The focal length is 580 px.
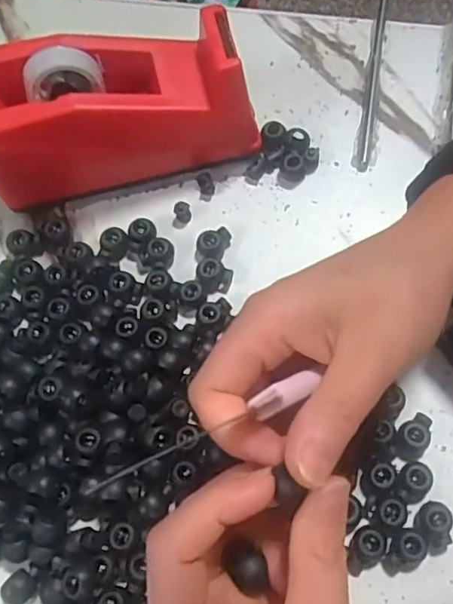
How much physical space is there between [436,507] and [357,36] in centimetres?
29.1

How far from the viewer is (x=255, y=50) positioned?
1.239ft

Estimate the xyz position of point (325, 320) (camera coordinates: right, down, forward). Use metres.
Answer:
(0.036, 0.007, 0.206)

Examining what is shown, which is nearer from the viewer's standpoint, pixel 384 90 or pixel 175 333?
pixel 175 333

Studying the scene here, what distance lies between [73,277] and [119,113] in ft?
0.29

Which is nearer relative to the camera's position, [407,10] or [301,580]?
[301,580]

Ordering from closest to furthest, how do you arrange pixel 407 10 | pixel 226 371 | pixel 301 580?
1. pixel 301 580
2. pixel 226 371
3. pixel 407 10

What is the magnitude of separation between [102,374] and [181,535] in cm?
12.6

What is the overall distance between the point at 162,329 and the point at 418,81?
0.731 feet

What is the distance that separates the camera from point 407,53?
371 millimetres

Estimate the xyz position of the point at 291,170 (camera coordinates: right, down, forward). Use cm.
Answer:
(3.8, -7.6, 33.5)

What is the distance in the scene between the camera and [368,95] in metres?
0.36

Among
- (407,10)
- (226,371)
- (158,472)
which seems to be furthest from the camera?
(407,10)

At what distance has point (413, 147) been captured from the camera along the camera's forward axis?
342mm

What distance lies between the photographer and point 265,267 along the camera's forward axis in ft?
1.07

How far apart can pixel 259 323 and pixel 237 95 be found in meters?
0.15

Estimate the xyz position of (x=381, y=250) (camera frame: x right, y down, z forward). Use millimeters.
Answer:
(61, -20, 223)

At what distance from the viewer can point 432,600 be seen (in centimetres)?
25.5

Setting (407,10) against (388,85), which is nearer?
(388,85)

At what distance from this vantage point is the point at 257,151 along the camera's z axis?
13.54 inches

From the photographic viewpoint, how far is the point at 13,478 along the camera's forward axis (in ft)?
0.91

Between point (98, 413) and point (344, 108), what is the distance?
23.1cm

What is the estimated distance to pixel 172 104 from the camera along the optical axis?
30.8 centimetres
